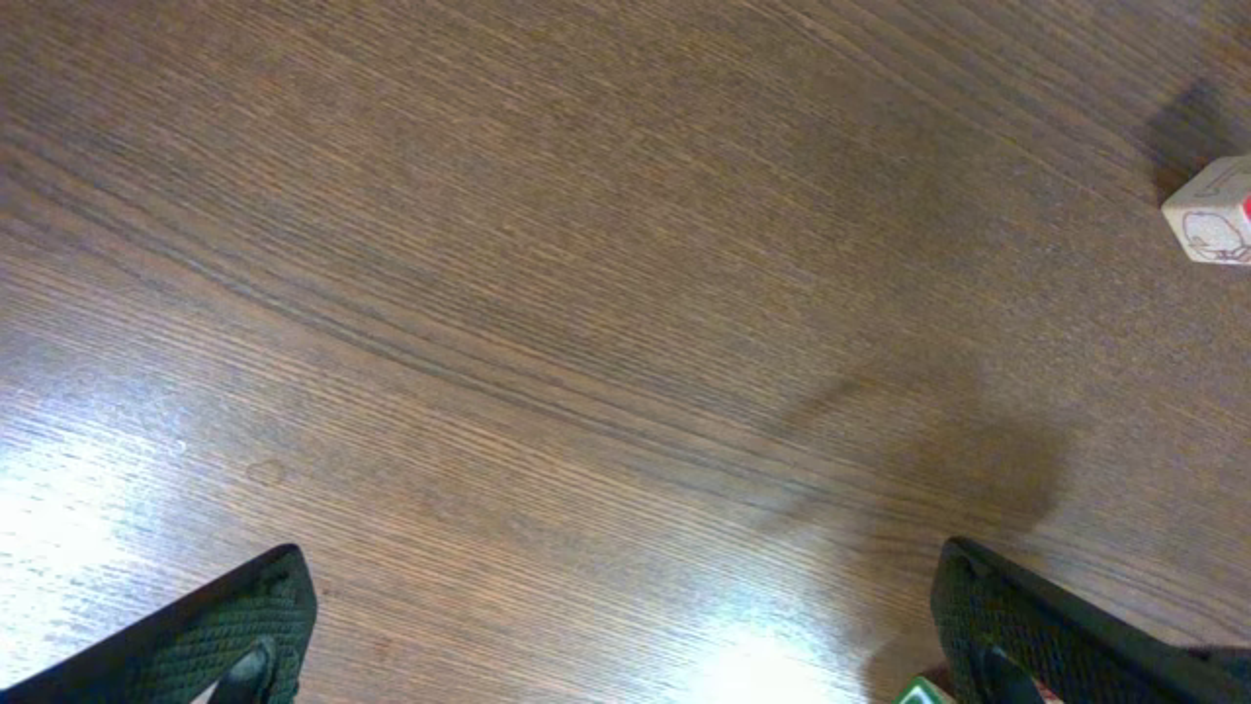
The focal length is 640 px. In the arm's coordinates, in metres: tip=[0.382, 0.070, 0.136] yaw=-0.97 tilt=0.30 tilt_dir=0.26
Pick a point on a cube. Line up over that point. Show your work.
Cube: pixel (1208, 206)
Spot straight below the gripper: (583, 376)
Offset right in the image ≈ 0.232 m
Offset up in the image ≈ 0.066 m
Image right, in the arm's axes = (cos(yaw), sin(yaw)) = (cos(-0.97), sin(-0.97)) = (0.565, -0.825)
Image up, in the arm's axes = (-sin(yaw), cos(yaw)) = (0.825, 0.565)
Move = offset right × image right + offset up × image up = 0.232 × (0.565, -0.825) + 0.066 × (0.825, 0.565) = (0.186, -0.154) m
Target = tip + move = (0.382, 0.070) + (0.186, -0.154) = (0.568, -0.084) m
Length of the move = √(0.186² + (-0.154)²) = 0.241 m
Lined up to begin with (within 0.02 m)? 0.241 ≥ 0.02, so no
